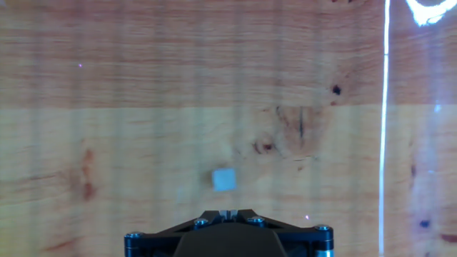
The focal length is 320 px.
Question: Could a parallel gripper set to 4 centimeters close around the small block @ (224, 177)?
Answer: Yes.

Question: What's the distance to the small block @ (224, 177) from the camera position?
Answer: About 309 millimeters.

